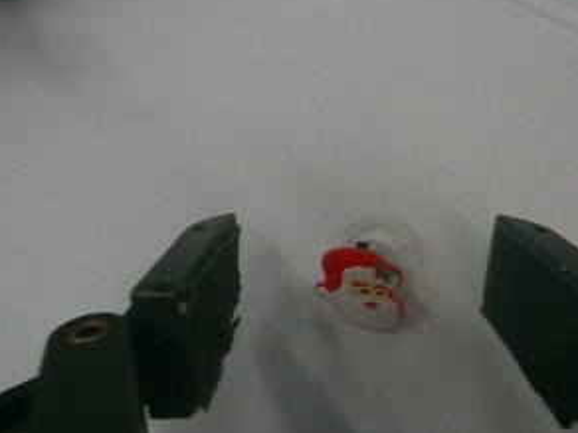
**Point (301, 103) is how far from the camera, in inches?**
Roughly 6.3 inches.

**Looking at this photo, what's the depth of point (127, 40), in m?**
Roughly 0.193 metres.

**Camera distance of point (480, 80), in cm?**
Roughly 15.8 centimetres.

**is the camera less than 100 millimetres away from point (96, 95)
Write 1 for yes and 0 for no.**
0

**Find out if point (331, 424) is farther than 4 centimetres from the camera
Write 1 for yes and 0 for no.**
1

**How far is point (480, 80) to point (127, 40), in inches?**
Roughly 5.8 inches.

